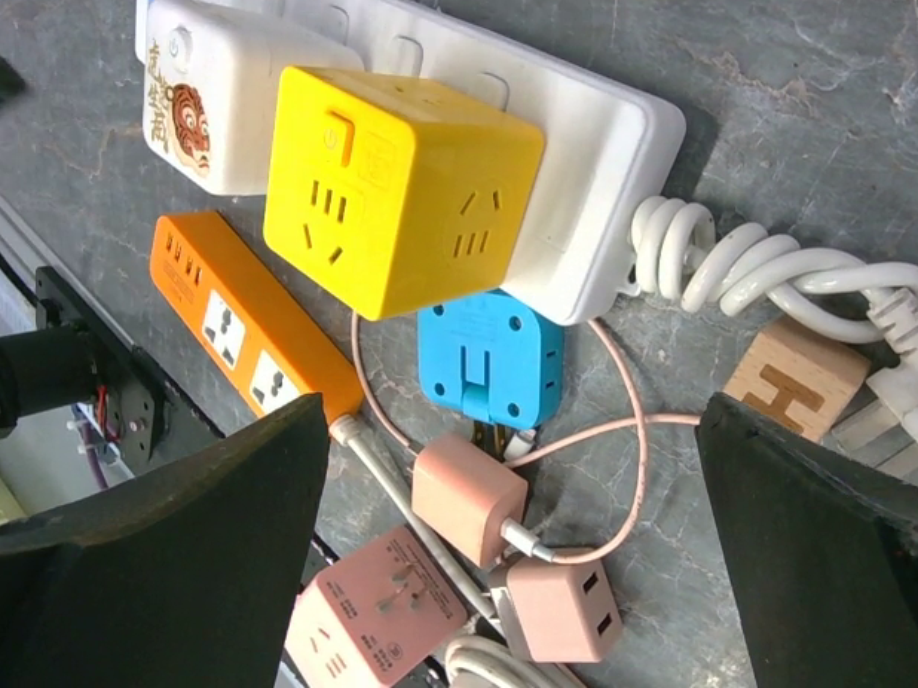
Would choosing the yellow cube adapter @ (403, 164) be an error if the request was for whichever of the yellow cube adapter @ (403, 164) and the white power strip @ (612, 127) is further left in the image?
no
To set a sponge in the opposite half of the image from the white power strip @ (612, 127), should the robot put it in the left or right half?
left
